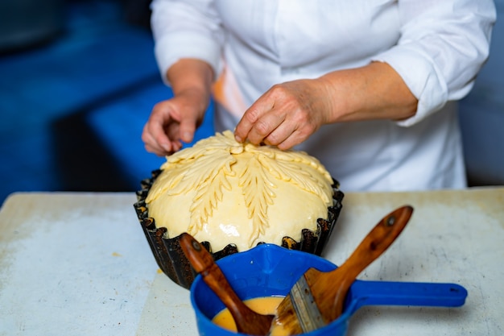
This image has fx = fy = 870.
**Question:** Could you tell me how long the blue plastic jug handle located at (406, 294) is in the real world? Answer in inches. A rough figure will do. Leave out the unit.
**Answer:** 5

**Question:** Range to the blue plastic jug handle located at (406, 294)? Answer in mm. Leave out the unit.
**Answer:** 942

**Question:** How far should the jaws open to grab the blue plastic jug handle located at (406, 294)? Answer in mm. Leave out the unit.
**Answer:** 24

